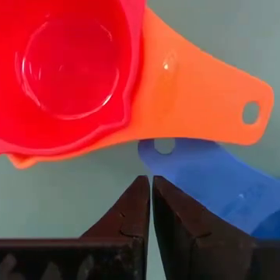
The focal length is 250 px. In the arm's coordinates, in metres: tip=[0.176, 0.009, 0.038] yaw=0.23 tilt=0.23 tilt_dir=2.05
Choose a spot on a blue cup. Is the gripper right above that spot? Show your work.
Blue cup: pixel (265, 204)
Where the gripper would land: (148, 163)
Error right in the picture ~ 0.052 m
Error up in the picture ~ -0.008 m
Picture right, in the arm's axes = (cos(yaw), sin(yaw)) = (cos(0.23), sin(0.23)) = (0.974, 0.228)
Picture up, in the arm's axes = (-sin(yaw), cos(yaw)) = (-0.228, 0.974)
Move = error right * picture right + error up * picture up = 0.052 * (0.974, 0.228) + (-0.008) * (-0.228, 0.974) = (0.052, 0.004) m
Target = tip + move = (0.176, 0.009) + (0.052, 0.004) = (0.228, 0.013) m
Distance to move = sqrt(0.052**2 + 0.004**2) = 0.052 m
Lined up (within 0.02 m)? 0.052 >= 0.02, so no
